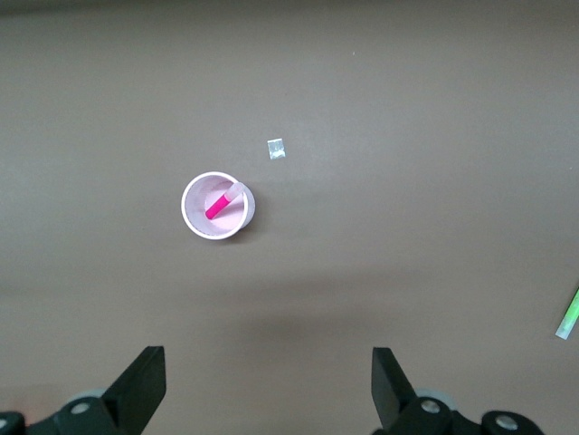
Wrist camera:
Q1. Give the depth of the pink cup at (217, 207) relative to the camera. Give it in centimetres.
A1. It's about 53.5 centimetres away.

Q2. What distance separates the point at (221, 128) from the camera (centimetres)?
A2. Looks like 55.0 centimetres.

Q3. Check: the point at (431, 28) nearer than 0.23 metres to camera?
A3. no

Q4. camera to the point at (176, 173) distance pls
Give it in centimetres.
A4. Roughly 55.8 centimetres.

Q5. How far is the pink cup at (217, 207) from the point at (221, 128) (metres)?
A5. That's roughly 0.125 metres.

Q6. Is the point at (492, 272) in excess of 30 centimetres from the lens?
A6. yes

